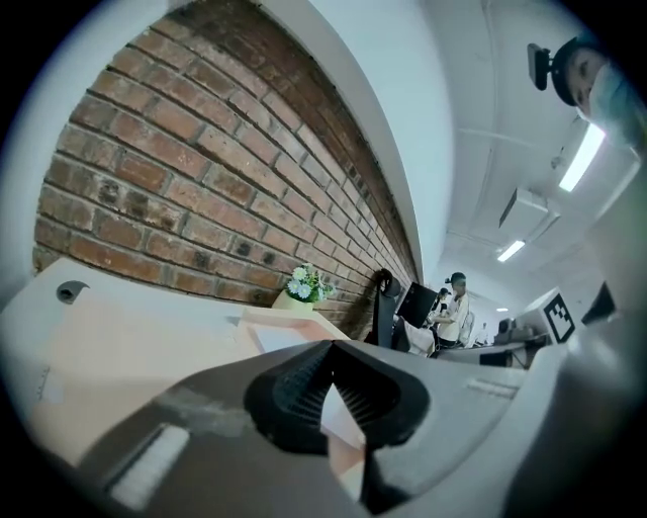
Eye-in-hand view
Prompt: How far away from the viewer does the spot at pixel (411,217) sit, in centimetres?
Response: 79.0 centimetres.

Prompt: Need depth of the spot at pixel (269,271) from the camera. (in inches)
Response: 16.7 inches.

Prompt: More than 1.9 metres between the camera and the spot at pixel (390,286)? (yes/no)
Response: No.

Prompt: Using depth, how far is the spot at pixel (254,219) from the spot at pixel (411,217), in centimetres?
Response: 81.2 centimetres.

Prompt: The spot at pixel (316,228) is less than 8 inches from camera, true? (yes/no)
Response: No.

